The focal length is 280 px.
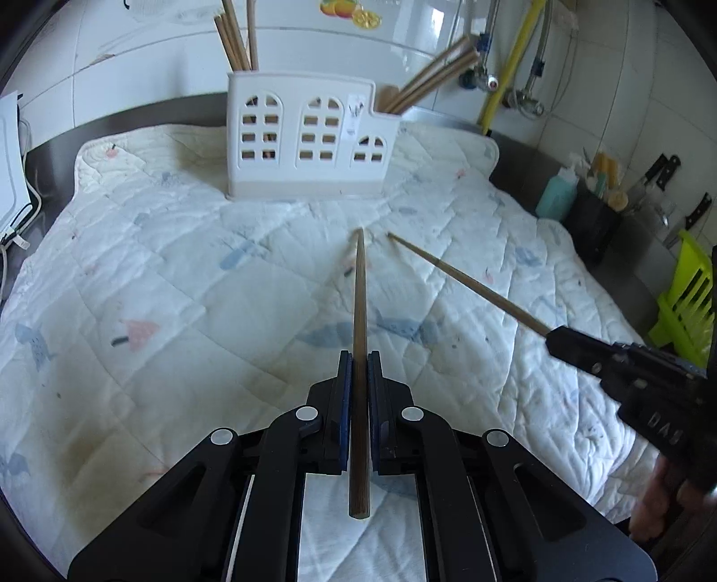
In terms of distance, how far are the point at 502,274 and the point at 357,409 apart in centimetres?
22.2

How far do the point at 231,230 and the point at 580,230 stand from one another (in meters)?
0.57

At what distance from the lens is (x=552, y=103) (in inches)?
16.92

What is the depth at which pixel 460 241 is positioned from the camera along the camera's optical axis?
29.0 cm

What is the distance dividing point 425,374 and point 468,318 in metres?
0.07

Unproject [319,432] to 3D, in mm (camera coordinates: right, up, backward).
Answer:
(-13, -44, -75)

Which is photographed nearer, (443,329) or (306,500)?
(306,500)

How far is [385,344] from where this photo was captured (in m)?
0.17

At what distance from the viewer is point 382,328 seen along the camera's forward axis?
182 mm

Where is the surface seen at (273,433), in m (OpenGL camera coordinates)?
(-0.025, -0.042, -0.069)

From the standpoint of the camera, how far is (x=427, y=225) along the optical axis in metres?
0.30

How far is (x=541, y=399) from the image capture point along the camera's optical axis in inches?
6.14

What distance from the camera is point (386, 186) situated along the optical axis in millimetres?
367

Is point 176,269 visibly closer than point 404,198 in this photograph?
Yes

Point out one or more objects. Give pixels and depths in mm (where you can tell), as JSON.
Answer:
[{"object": "black knife block", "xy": [596, 223]}, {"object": "white utensil holder", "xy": [309, 139], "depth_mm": 250}, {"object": "white quilted cloth", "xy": [179, 278], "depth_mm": 176}, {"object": "brown chopstick", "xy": [359, 291], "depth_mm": 172}, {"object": "green rack", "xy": [690, 305]}, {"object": "teal bottle", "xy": [558, 192], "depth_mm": 416}]

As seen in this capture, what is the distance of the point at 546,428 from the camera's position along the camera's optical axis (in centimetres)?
13.9

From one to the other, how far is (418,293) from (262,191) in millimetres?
199
